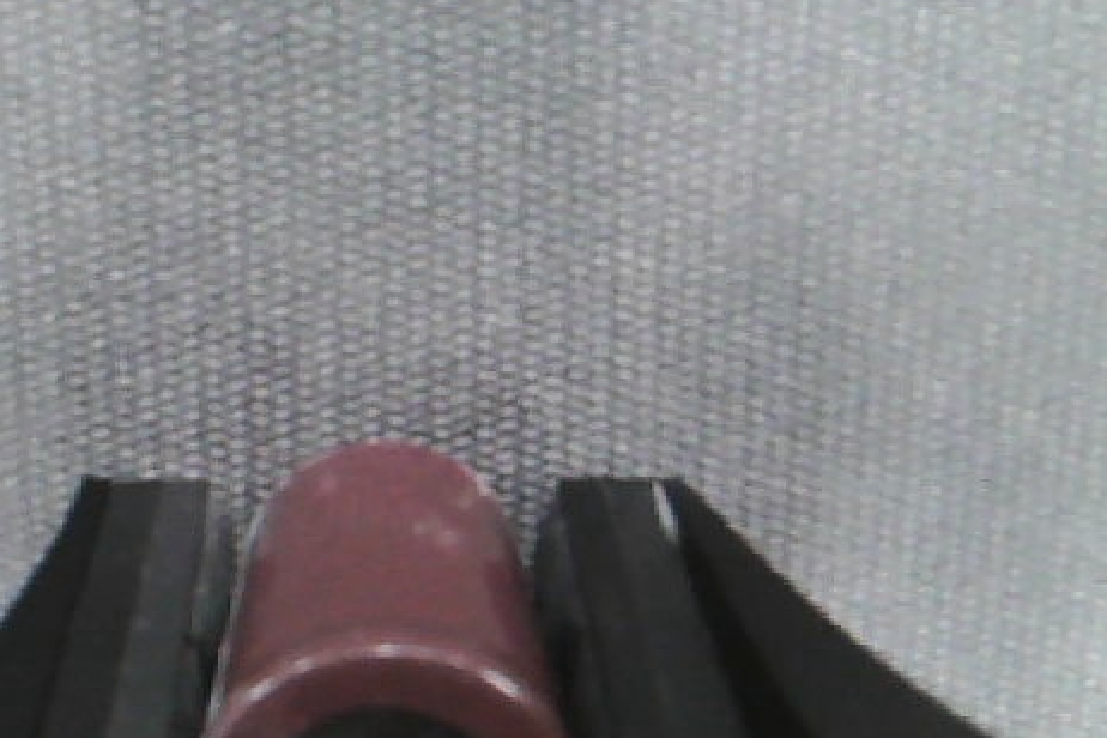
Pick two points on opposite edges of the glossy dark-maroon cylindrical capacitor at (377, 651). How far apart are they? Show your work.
True size ≈ 2.5 cm
Endpoints: (224, 651), (540, 651)
Size in the image = 540 - 224 = 316 px
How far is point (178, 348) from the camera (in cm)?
13.2
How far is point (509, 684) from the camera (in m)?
0.085
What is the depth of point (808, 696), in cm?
7.6
